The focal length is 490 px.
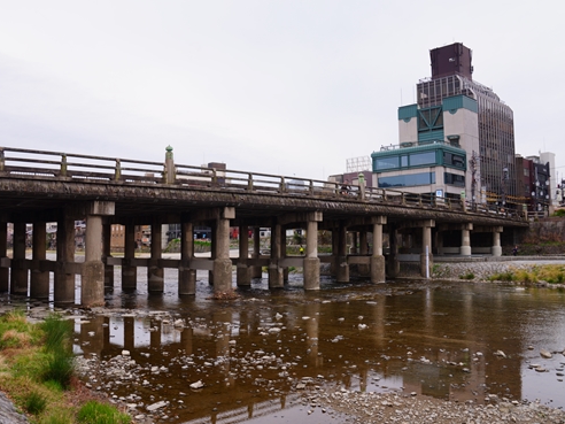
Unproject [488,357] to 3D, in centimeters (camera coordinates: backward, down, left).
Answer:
(-1426, 413, -581)

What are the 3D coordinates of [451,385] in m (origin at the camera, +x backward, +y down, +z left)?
(-11.38, 3.93, -3.82)

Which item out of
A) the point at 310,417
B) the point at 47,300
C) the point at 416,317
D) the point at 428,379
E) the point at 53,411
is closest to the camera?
the point at 53,411

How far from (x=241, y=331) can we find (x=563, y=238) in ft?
176

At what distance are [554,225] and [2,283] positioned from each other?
5932 cm

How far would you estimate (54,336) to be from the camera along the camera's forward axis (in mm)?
13159

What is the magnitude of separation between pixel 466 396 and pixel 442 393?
0.48 m

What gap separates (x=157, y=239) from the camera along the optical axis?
3540cm

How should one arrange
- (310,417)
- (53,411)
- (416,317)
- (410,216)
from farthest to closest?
(410,216), (416,317), (310,417), (53,411)

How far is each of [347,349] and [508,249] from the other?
52264mm

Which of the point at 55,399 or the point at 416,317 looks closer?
the point at 55,399

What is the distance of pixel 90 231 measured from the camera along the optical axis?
22519 mm

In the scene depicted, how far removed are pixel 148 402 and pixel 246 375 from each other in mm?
2914

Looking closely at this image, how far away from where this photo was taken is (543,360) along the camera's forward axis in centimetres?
1406

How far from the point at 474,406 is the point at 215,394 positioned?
5.23 m

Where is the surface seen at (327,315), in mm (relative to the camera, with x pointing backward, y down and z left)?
(-22857, 4803, -2079)

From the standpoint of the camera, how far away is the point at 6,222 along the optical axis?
31.9 m

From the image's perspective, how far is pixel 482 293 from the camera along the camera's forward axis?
107 ft

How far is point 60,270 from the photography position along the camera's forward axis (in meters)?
25.5

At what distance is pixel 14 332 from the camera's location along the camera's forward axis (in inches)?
557

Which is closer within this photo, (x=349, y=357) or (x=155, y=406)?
(x=155, y=406)

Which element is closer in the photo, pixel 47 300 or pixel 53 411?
pixel 53 411

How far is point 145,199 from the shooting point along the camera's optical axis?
24069 millimetres
